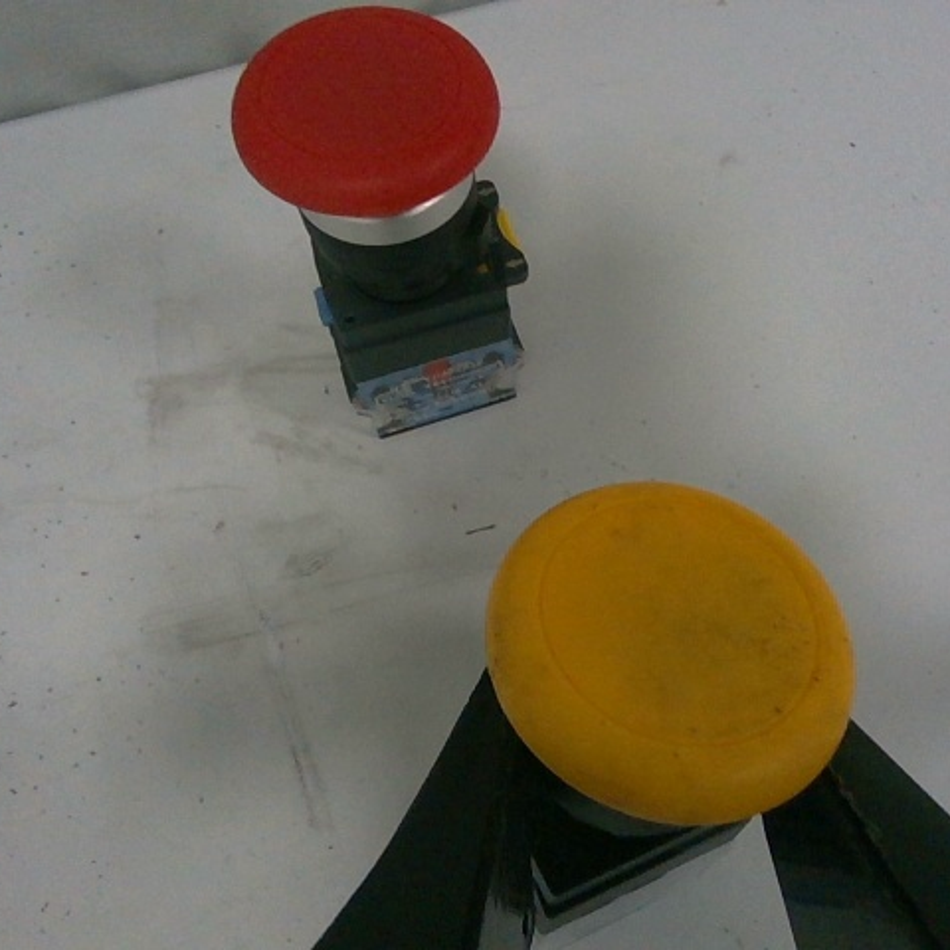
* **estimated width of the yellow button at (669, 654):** 0.03 meters
